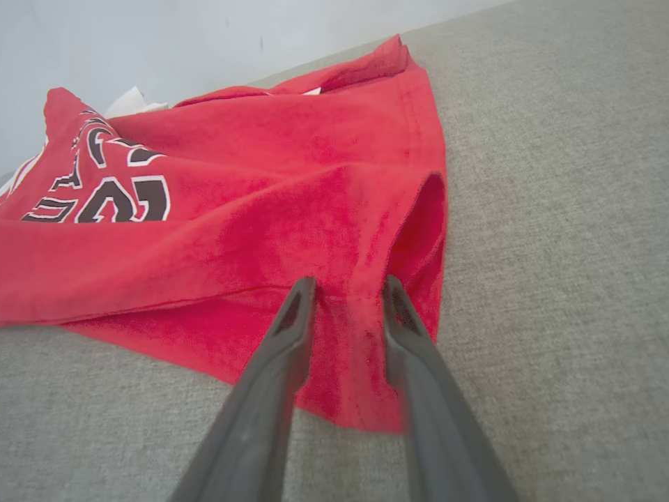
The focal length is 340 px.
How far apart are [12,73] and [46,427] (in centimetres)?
63.2

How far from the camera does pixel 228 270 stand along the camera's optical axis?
139 mm

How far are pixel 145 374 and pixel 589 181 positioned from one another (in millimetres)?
194

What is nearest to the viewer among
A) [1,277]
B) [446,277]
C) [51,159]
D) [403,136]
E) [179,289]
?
[446,277]

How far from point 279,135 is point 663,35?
228 mm

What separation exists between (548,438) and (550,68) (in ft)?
0.644

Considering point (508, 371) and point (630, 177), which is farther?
point (630, 177)

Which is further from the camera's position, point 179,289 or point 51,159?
point 51,159

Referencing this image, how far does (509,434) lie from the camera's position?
0.088 meters

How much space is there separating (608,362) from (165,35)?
1.980 feet

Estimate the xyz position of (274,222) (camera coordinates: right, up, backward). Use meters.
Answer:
(-0.023, 0.011, -0.135)

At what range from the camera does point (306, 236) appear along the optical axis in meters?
0.131

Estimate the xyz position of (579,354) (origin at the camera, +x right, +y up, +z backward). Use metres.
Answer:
(0.073, -0.031, -0.094)

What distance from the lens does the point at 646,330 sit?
0.091 meters

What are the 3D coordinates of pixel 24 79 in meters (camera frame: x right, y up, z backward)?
(-0.464, 0.256, -0.543)

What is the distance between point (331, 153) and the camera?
0.605 ft

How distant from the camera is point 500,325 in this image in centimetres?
10.6

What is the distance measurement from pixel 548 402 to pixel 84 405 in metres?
0.172

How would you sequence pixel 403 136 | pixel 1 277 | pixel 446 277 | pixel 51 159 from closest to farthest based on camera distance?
pixel 446 277, pixel 403 136, pixel 1 277, pixel 51 159

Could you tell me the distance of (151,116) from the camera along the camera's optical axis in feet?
0.843

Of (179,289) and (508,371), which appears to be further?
(179,289)

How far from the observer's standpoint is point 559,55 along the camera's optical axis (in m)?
0.196

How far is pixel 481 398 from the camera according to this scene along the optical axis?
95 millimetres
